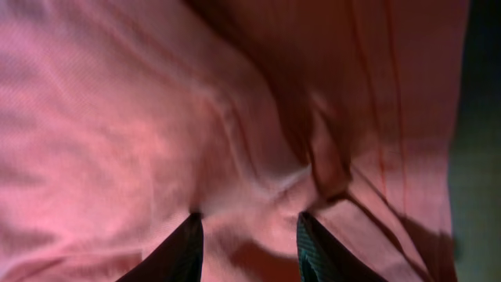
Input: am i left of the coral-red cloth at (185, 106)
Return a boolean.
Output: False
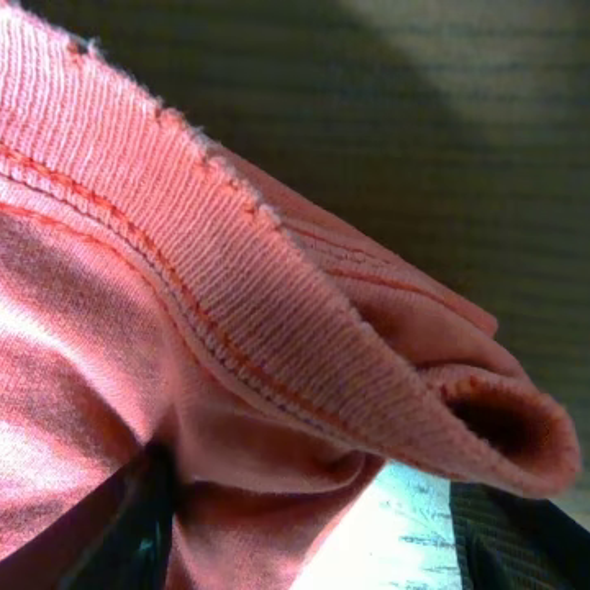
Input: am i left of the coral-red cloth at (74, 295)
Return a boolean.
Output: False
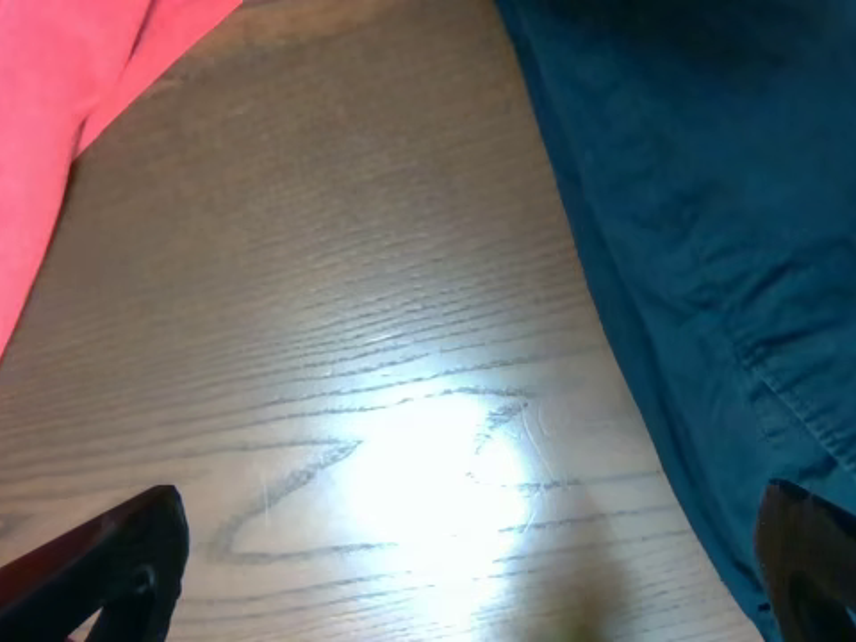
Input: am i left of the navy cloth at (794, 139)
Return a boolean.
Output: True
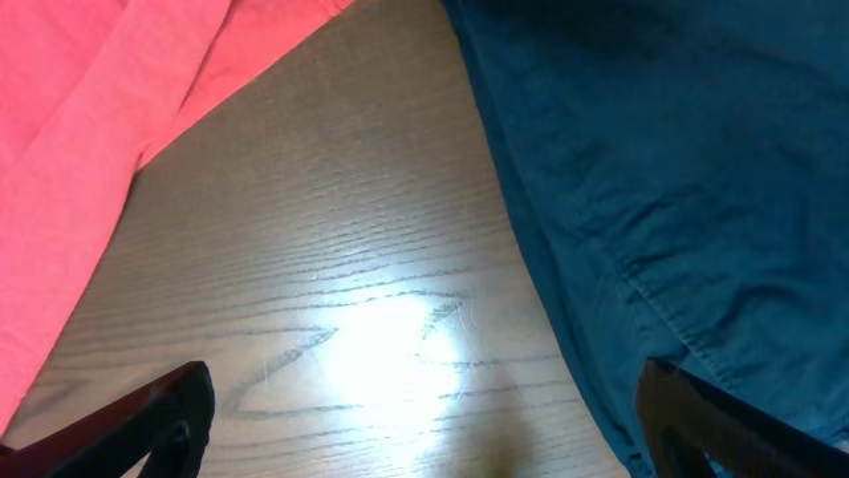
Input: am i left of the navy cloth at (665, 104)
Return a boolean.
Output: True
